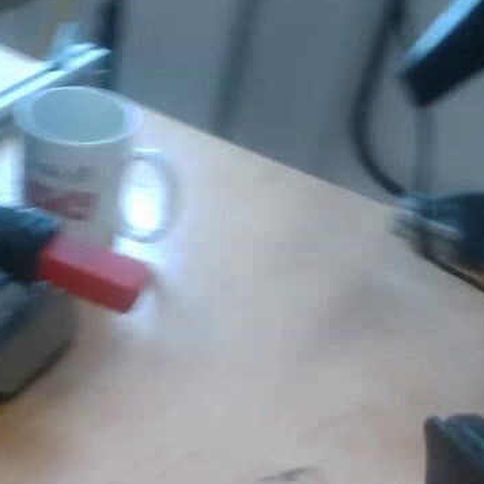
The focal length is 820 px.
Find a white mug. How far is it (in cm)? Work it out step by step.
Position in the image: (78, 128)
Endpoints: (24, 171), (167, 159)
Apparent span = sqrt((167 - 24)^2 + (171 - 159)^2) = 144 px
Actual span: about 10.0 cm
Depth = focal length * actual span / apparent span = 820 * 10.0 / 144 = 56.9 cm
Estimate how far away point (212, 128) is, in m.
1.53
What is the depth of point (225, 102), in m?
1.49
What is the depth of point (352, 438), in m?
0.49
